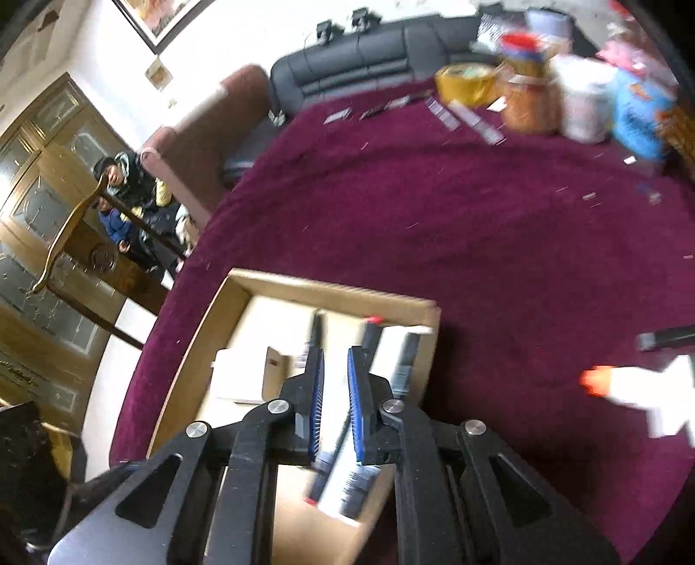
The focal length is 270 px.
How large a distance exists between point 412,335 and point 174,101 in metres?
2.569

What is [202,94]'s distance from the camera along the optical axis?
3.371 feet

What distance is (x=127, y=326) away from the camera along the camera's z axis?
193.6 centimetres

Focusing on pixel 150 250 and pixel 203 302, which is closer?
pixel 203 302

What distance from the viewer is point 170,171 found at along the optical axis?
97.9 cm

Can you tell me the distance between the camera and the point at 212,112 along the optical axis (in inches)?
41.87

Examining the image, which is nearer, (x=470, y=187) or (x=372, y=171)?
(x=470, y=187)

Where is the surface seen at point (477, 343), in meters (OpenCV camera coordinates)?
(0.103, 0.042, 0.171)

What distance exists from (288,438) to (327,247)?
8.88 inches

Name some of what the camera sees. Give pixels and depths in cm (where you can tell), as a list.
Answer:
- tape roll (465, 83): 29.4 cm
- black pen (667, 339)
- brown chair (196, 139): 103.4 cm

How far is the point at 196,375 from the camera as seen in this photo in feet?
0.772

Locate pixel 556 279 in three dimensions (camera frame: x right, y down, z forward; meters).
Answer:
(0.180, -0.005, 0.162)

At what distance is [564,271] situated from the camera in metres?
0.161

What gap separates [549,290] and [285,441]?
21.0 cm

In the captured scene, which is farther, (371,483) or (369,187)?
(369,187)

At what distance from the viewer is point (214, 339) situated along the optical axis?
0.252 meters

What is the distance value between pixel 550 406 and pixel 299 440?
0.170 metres

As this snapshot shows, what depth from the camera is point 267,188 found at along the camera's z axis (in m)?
0.395
